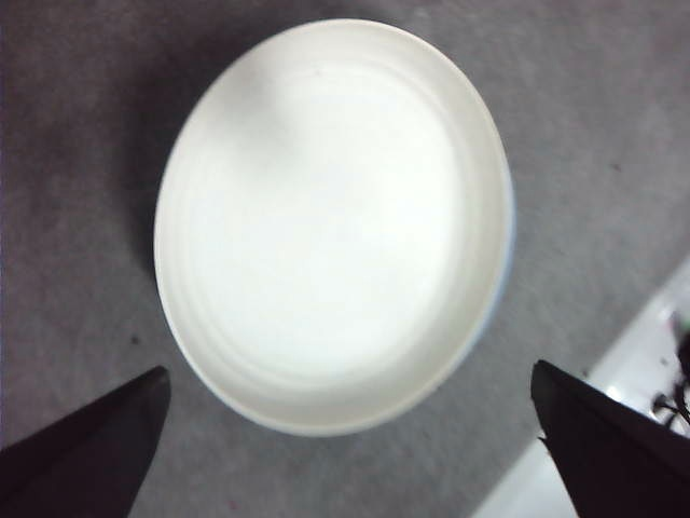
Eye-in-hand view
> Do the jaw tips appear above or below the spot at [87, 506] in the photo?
above
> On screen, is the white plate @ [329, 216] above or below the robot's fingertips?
above
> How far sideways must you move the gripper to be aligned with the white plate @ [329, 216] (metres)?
left 0.014 m
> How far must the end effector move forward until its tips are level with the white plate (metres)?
0.155 m
